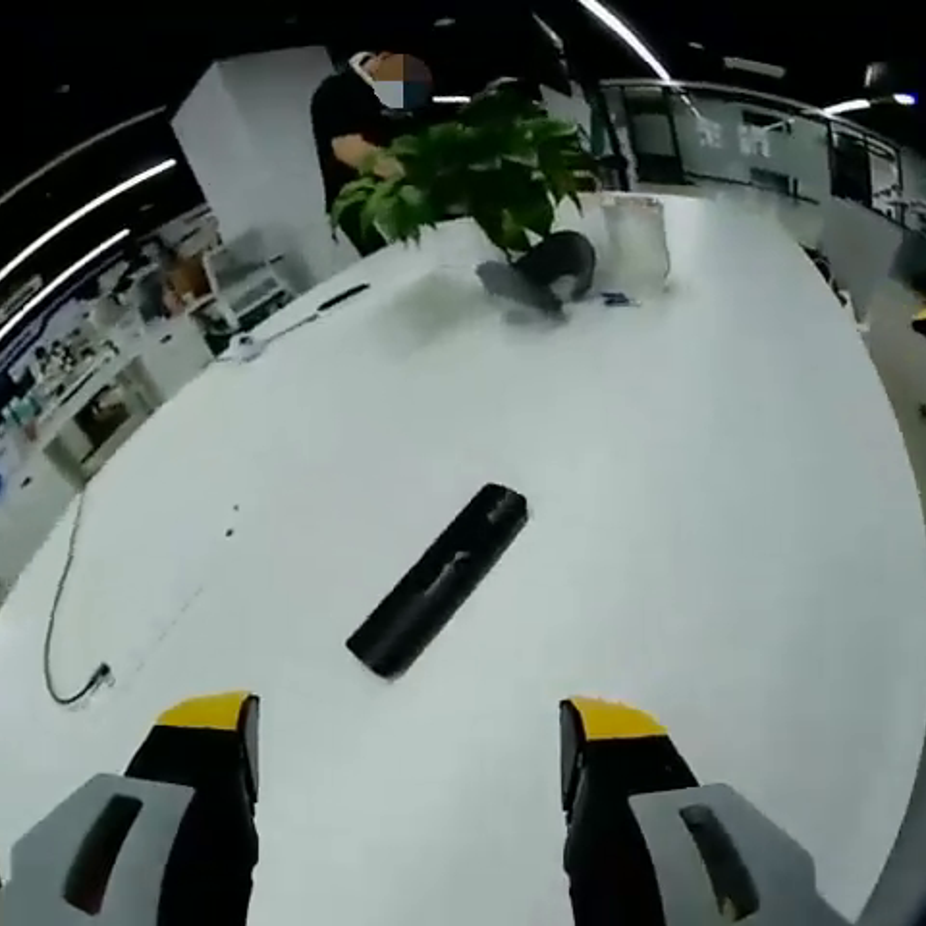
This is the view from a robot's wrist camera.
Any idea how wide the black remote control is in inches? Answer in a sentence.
My estimate is 1.5 in.
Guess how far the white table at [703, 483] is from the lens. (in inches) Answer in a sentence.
That's 9.4 in.
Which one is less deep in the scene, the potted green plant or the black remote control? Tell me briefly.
Looks like the black remote control.
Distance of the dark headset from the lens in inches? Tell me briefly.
18.5 in, roughly.
